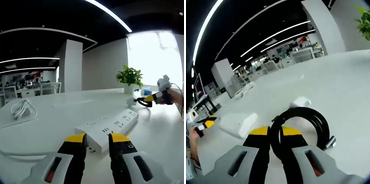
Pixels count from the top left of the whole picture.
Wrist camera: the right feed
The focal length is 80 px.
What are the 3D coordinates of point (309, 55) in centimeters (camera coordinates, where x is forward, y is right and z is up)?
(136.9, 62.1, 70.3)

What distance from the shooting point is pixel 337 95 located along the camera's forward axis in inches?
8.46

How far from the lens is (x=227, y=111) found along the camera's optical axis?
19.28 inches

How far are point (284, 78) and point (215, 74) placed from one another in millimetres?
5179

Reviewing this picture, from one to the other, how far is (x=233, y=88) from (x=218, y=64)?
183.5 cm

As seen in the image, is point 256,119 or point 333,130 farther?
point 256,119

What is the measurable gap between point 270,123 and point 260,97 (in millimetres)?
267

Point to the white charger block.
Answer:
(300, 102)

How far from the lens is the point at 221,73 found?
12.305ft

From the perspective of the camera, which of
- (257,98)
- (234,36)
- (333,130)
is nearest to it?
(333,130)

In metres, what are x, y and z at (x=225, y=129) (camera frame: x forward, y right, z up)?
(0.255, -0.214, -0.152)

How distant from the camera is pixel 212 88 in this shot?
3935 mm

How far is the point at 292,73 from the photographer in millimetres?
633

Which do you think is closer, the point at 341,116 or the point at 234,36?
the point at 341,116

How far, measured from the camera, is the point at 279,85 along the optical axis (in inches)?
20.67

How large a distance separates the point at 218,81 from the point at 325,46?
566.4 centimetres

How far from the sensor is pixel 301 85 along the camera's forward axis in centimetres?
41.1

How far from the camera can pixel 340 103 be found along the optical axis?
0.585 ft

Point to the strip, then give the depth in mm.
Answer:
[237,123], 223 mm
